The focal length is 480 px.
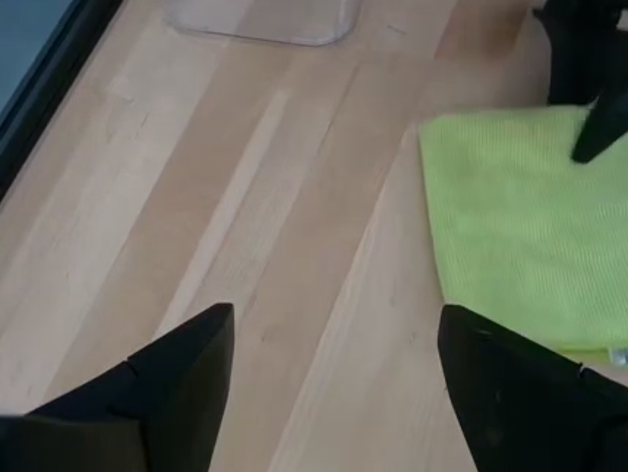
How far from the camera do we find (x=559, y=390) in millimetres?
66

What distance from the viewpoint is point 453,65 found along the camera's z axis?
32.5 centimetres

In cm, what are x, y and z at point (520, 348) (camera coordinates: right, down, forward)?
(3.5, 1.9, 8.2)

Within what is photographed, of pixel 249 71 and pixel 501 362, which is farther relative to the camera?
pixel 249 71

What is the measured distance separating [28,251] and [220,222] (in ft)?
0.431

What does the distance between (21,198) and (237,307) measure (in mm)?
174

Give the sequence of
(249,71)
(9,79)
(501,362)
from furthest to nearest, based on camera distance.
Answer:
(9,79)
(249,71)
(501,362)

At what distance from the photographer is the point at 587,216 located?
285 millimetres

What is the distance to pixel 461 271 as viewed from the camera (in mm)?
281

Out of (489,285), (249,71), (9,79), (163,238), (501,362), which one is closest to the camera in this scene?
(501,362)

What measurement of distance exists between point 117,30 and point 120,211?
0.150 metres

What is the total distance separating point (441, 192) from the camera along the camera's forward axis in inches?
11.71

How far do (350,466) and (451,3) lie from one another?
31.1 centimetres

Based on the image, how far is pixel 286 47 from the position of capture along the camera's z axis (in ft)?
1.119

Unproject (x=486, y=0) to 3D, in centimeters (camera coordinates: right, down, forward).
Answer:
(12.1, -16.5, 33.9)

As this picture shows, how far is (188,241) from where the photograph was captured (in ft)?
0.987

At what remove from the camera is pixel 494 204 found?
29.2cm

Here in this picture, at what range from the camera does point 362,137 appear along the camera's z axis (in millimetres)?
314

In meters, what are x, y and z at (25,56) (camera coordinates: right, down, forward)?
(-0.908, -0.564, 1.459)

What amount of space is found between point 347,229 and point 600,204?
5.93 inches

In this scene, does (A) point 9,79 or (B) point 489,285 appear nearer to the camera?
(B) point 489,285

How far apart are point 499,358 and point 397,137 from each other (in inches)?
9.76

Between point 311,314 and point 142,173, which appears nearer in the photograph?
point 311,314
